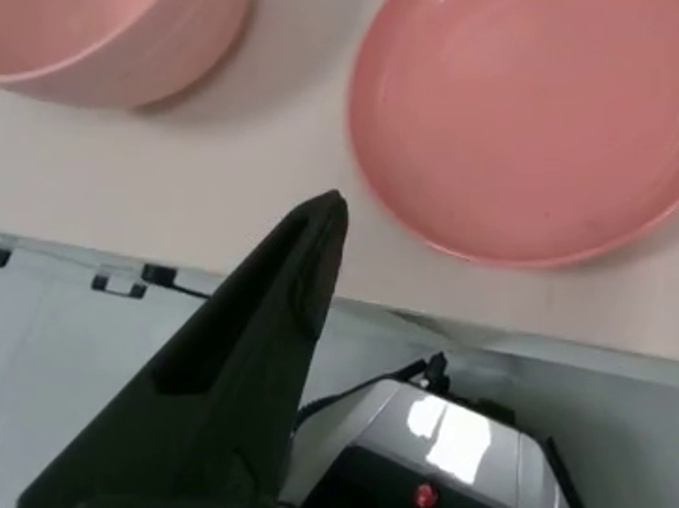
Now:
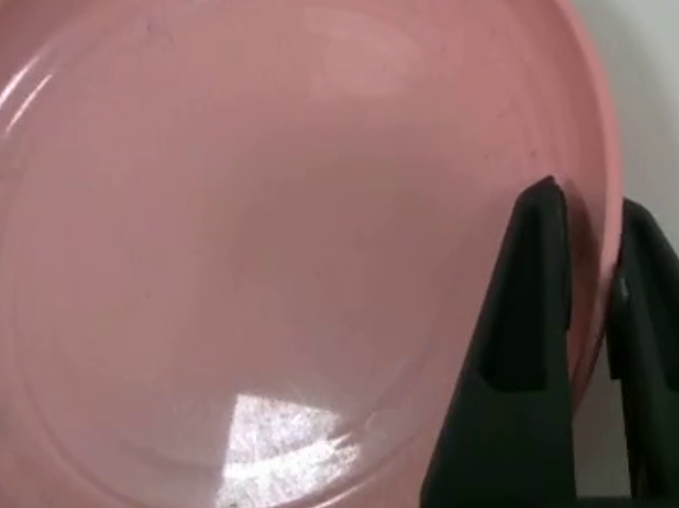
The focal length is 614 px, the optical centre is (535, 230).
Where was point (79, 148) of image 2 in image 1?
[441, 63]
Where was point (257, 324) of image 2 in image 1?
[539, 152]
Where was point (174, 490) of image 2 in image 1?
[500, 223]
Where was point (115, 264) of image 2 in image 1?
[463, 121]
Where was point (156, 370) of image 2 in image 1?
[487, 171]
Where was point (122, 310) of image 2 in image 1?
[468, 143]
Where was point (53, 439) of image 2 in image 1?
[438, 198]
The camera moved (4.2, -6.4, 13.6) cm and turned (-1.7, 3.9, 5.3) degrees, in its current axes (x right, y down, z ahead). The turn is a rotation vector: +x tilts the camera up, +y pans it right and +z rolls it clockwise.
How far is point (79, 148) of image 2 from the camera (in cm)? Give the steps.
Same point in image 1: (441, 63)
Lens distortion: small
Corrected for the turn = (441, 63) rotated by (1.7, -3.9, -5.3) degrees = (380, 52)
Disparity in x = 380 - 79 = 301 px
Pixels from centre = 380 - 535 = -155 px
Depth = (focal length * move right - pixels from centre * move ahead) / disparity = (614 * 4.2 - (-155) * 13.6) / 301 = (2578.8 - (-2108)) / 301 = 4686.8 / 301 = 15.6 cm
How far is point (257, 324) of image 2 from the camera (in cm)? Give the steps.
Same point in image 1: (539, 152)
Lens distortion: small
Corrected for the turn = (539, 152) rotated by (1.7, -3.9, -5.3) degrees = (489, 135)
Disparity in x = 489 - 257 = 232 px
Pixels from centre = 489 - 535 = -46 px
Depth = (focal length * move right - pixels from centre * move ahead) / disparity = (614 * 4.2 - (-46) * 13.6) / 232 = (2578.8 - (-625.6)) / 232 = 3204.4 / 232 = 13.8 cm
